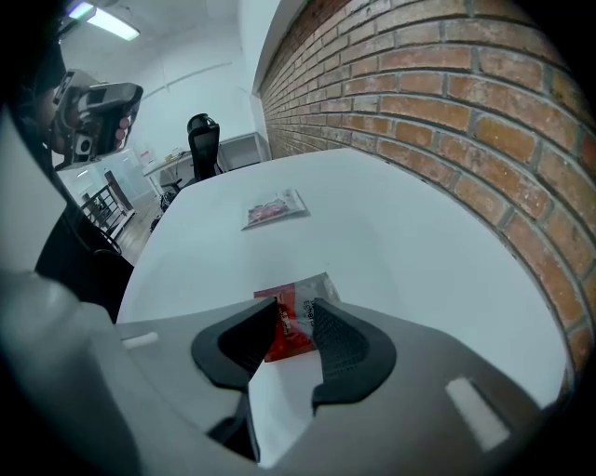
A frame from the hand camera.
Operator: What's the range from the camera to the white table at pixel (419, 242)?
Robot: 13.3 cm
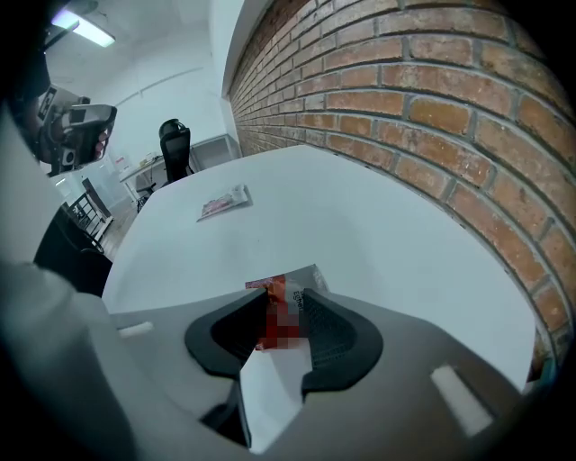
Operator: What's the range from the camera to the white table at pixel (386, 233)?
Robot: 14.1 cm
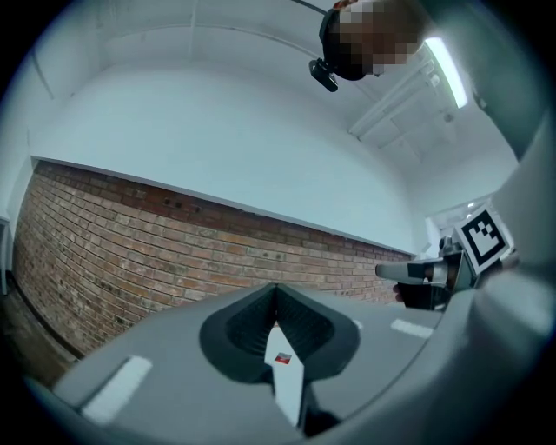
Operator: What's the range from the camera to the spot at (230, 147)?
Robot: 65.6 cm
